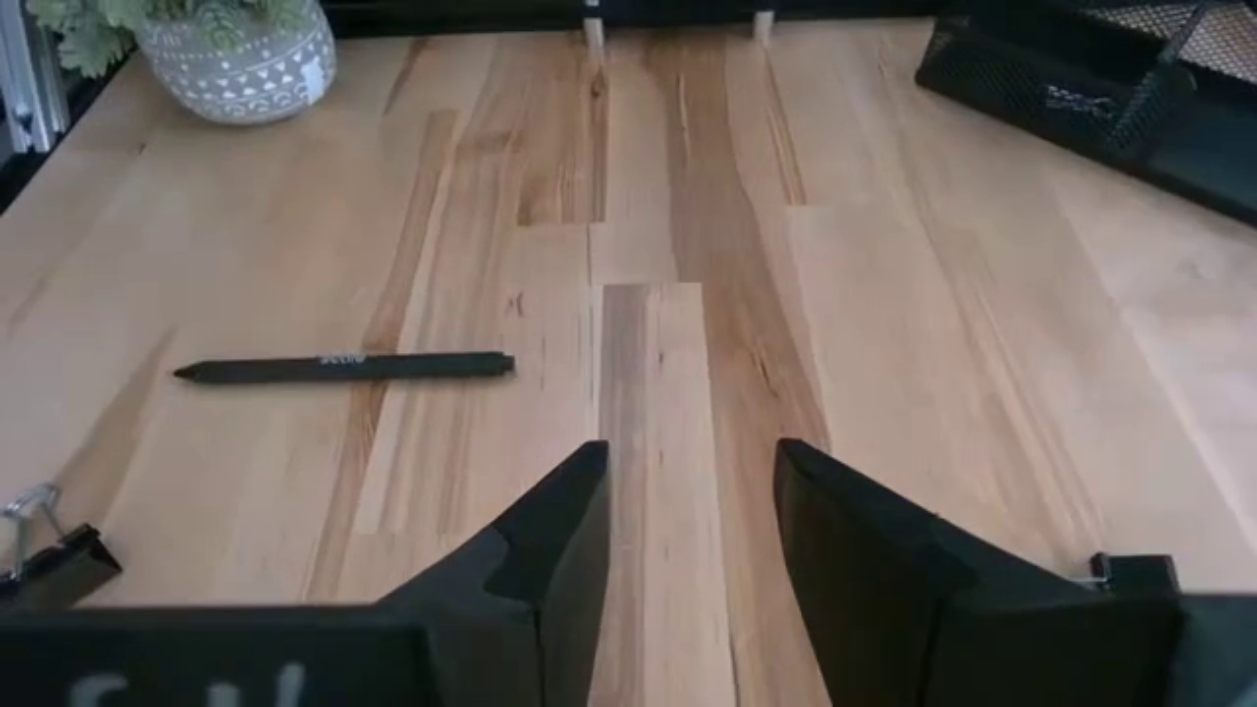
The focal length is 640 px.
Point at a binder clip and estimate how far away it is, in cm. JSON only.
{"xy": [63, 572], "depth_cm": 20.8}
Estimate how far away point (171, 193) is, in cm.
33.1
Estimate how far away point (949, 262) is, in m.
0.287
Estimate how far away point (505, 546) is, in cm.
6.8
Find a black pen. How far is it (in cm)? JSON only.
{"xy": [328, 370], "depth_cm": 25.8}
